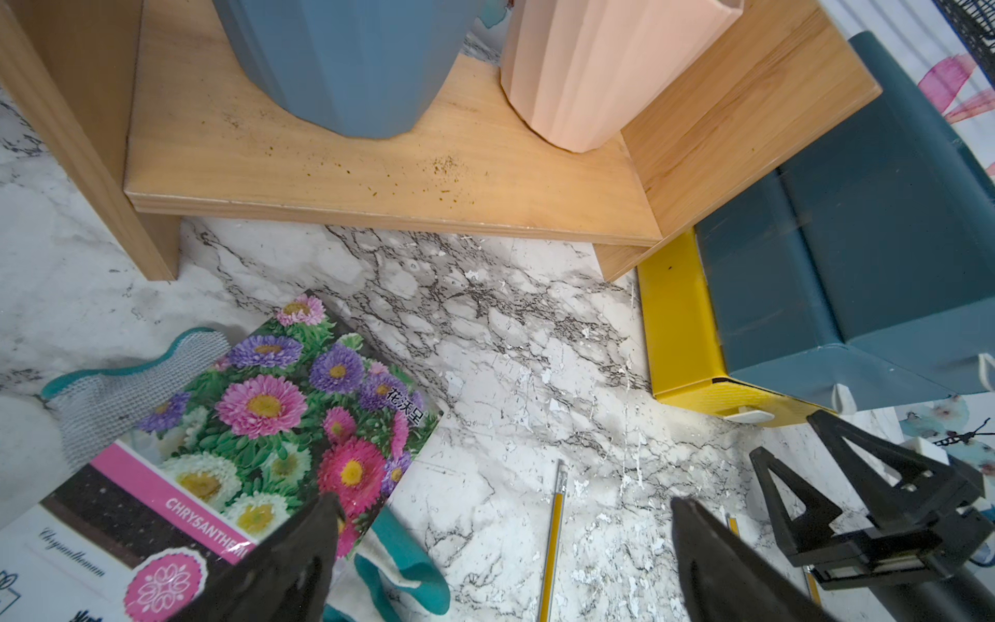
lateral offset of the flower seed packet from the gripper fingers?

0.106 m to the left

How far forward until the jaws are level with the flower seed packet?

about 0.080 m

